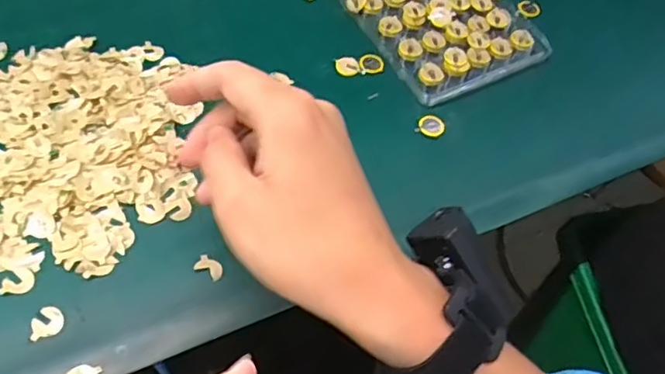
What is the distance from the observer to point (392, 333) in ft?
0.805

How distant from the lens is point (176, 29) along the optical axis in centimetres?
47.4

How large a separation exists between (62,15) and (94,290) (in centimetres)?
25.1

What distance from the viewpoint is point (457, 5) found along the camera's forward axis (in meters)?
0.507

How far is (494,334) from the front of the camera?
26.0 cm

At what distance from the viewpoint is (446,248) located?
295 millimetres

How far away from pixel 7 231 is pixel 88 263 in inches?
2.31

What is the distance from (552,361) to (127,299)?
1.635ft

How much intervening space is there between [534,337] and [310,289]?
497 millimetres

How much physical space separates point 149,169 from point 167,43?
13.0 centimetres

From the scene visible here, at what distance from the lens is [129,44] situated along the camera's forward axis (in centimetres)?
45.8

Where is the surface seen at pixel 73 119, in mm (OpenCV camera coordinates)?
(-190, -50, 412)

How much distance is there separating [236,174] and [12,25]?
0.317 metres

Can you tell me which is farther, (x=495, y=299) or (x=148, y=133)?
(x=148, y=133)

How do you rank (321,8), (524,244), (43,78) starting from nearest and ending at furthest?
(43,78) → (321,8) → (524,244)

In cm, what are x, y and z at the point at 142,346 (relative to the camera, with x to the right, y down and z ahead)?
(-11.5, 9.6, 33.8)

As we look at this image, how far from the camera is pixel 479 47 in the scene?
0.484 metres

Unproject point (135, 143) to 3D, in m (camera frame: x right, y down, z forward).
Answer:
(-0.142, -0.031, 0.403)

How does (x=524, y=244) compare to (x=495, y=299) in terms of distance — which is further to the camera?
(x=524, y=244)

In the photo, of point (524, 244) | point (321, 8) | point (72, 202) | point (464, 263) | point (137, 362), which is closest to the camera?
point (464, 263)

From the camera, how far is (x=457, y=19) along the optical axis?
496 millimetres

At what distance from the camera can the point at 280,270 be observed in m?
0.246

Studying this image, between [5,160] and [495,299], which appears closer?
[495,299]
